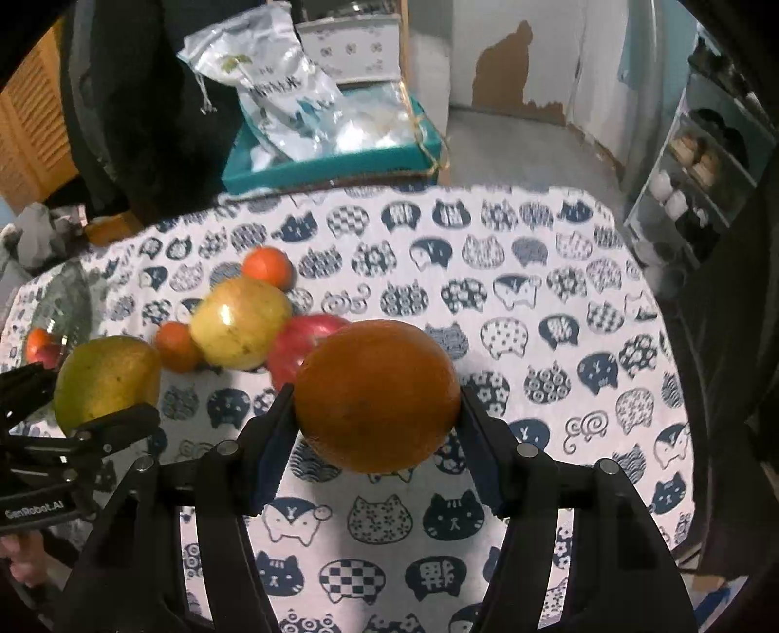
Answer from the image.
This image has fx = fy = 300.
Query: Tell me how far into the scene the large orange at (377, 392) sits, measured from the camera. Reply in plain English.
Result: From where the picture was taken, the large orange at (377, 392) is about 9.1 centimetres away.
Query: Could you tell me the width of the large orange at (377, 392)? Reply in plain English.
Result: For the large orange at (377, 392), the width is 5.9 centimetres.
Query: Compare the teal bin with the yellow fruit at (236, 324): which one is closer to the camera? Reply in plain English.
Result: Checking the teal bin against the yellow fruit at (236, 324), the one with less depth is the yellow fruit.
